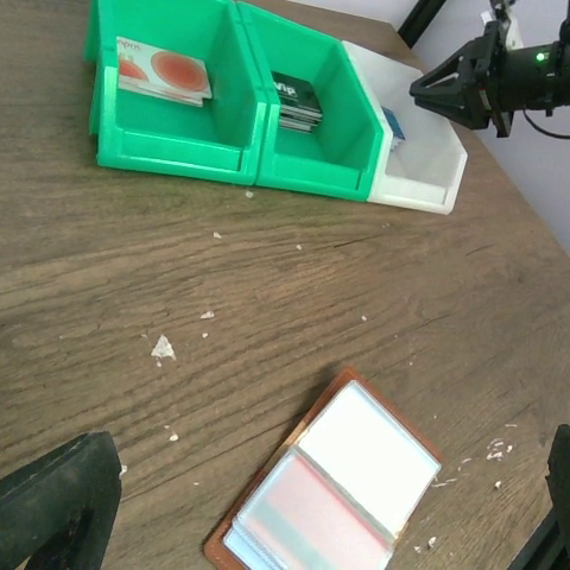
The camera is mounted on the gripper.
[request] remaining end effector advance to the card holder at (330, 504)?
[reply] 14.0 centimetres
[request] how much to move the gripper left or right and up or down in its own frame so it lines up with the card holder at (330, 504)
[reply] left: 0.1 centimetres; down: 17.8 centimetres
